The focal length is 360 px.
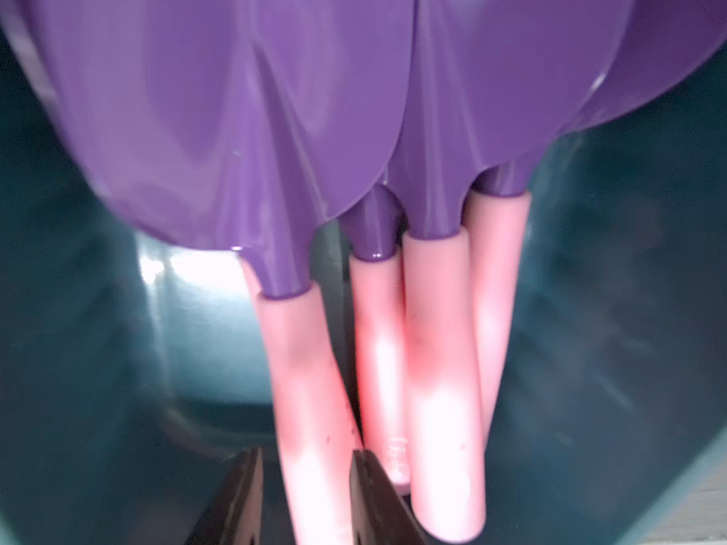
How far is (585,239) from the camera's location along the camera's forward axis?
119 millimetres

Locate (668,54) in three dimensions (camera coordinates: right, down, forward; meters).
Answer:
(0.062, -0.042, 0.083)

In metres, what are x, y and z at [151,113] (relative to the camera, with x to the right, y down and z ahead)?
(-0.040, -0.028, 0.061)

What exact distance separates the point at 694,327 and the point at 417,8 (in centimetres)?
9.1

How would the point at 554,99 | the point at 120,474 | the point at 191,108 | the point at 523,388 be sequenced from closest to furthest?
the point at 191,108 → the point at 554,99 → the point at 120,474 → the point at 523,388

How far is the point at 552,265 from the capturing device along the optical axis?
13.0cm

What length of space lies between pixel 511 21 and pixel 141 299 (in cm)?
12.4

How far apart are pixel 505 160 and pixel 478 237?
0.070 feet

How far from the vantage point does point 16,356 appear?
0.230 feet

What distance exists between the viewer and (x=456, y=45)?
0.246 feet

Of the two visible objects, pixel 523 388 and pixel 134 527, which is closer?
pixel 134 527

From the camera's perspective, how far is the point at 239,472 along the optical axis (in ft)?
0.23

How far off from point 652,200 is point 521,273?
43 millimetres

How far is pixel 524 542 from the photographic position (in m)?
0.14

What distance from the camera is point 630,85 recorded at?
0.281ft

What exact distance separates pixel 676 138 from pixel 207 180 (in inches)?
4.41

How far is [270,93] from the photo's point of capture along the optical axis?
0.221ft

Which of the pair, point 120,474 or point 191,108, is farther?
point 120,474

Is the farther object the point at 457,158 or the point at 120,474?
the point at 120,474

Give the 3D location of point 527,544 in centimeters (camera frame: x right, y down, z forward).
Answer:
(5.6, 8.9, 13.6)

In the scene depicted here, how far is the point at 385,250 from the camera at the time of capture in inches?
3.88

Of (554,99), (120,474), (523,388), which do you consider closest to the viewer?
(554,99)

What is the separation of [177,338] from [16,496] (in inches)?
2.27
